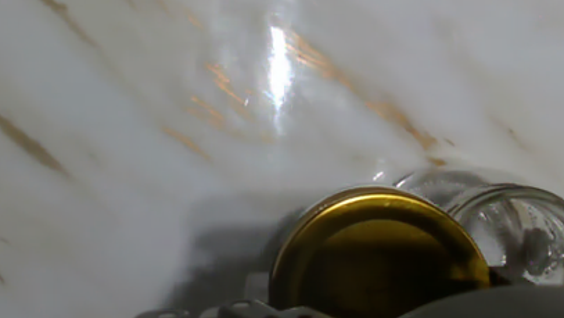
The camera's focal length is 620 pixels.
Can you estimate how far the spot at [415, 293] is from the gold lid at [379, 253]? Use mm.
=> 18 mm.
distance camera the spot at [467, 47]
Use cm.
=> 32.8 cm.
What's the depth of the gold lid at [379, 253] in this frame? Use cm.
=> 20.7 cm.
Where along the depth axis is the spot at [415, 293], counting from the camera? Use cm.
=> 20.9 cm.
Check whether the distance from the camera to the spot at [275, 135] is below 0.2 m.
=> Nope.
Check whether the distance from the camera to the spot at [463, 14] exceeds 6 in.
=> Yep.
